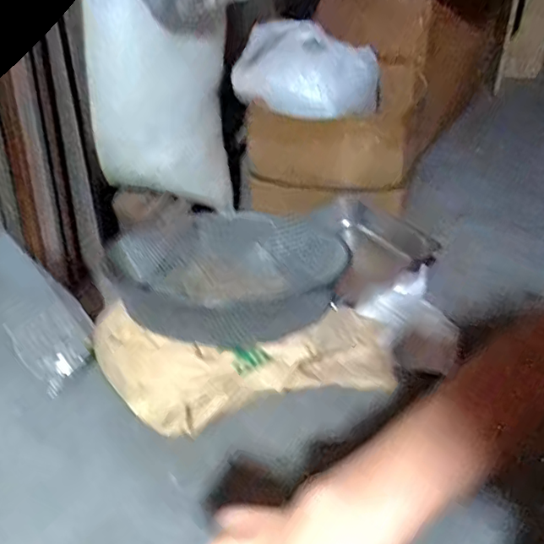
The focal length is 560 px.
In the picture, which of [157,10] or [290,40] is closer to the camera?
[157,10]

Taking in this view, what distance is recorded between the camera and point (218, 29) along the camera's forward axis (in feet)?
3.718

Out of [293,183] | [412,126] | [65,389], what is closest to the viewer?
[65,389]

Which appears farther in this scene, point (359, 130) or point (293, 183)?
point (293, 183)

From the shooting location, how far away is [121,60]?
1.089 metres

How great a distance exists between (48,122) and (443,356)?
865mm

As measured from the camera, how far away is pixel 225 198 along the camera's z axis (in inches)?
52.66

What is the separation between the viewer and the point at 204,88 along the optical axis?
1174mm

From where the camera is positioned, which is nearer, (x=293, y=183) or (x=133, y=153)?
(x=133, y=153)

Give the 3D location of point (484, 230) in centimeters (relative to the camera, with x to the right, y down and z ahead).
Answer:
(43.4, -8.5, 114.0)

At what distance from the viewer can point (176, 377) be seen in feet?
2.937

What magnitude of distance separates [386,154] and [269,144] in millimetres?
285

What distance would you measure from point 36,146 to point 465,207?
2.768 feet

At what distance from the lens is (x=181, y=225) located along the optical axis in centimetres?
132.8

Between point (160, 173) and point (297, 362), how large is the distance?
1.950 ft

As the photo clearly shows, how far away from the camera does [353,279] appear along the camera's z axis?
3.507 feet

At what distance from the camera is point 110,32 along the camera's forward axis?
1.047 m

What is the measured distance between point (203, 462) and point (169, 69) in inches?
29.37

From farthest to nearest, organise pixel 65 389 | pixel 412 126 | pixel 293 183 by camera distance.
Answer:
pixel 293 183 → pixel 412 126 → pixel 65 389

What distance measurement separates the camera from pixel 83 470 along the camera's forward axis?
2.968 ft

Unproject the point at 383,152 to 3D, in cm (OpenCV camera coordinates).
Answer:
(23.2, -25.0, 116.7)

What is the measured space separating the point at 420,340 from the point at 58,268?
75.4cm

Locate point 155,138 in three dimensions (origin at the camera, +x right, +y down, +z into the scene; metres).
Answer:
(-0.252, -0.289, 1.204)
